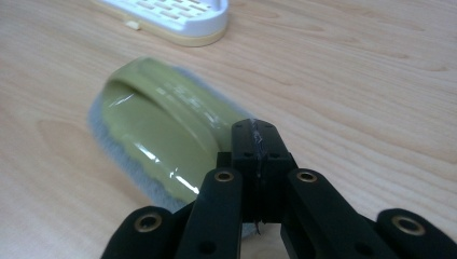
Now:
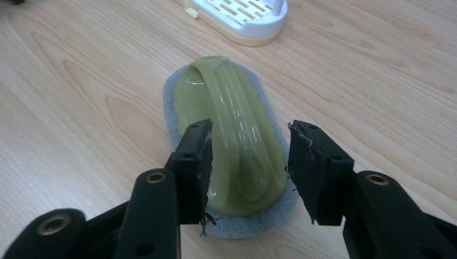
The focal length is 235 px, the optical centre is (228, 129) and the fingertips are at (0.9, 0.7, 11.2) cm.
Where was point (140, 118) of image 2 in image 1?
[80, 136]
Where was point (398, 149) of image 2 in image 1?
[368, 119]
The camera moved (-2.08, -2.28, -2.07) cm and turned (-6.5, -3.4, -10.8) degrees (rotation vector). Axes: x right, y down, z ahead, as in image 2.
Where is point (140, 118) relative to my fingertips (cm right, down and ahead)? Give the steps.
Same point in image 1: (80, 136)
Lens distortion: small
Corrected for the turn = (80, 136) rotated by (6.5, 3.4, 10.8) degrees = (101, 84)
Shift in x = 101 - 140 = -39 px
Pixels from centre = 101 - 228 = -127 px
Depth = (focal length * move right - pixels from centre * move ahead) / shift = (235 * (-2.08) - (-127) * (-2.07)) / (-39) = (-488.8 - 262.89) / (-39) = -751.69 / (-39) = 19.3 cm
Right of the camera = (x - centre x) * depth / focal length = (140 - 228) * 19.3 / 235 = -7.2 cm
Down from the camera = (y - centre y) * depth / focal length = (118 - 129) * 19.3 / 235 = -0.9 cm
Offset = (right, down, depth) - fingertips = (-7.2, -0.9, 19.3) - (0.9, 0.7, 11.2) = (-8.1, -1.6, 8.1) cm
Between the fingers? no
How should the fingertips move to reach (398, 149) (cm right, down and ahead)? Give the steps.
Same point in image 1: (368, 119)
Lens distortion: small
Corrected for the turn = (368, 119) rotated by (6.5, 3.4, 10.8) degrees = (390, 120)
Shift in y = 120 - 149 = -29 px
Pixels from centre = 120 - 129 = -9 px
Depth = (focal length * move down - pixels from centre * move ahead) / shift = (235 * (-2.28) - (-9) * (-2.07)) / (-29) = (-535.8 - 18.63) / (-29) = -554.43 / (-29) = 19.1 cm
Right of the camera: about 14.0 cm
Down from the camera: about 1.7 cm
Offset = (right, down, depth) - fingertips = (14.0, 1.7, 19.1) - (0.9, 0.7, 11.2) = (13.1, 1.0, 7.9) cm
Between the fingers? no
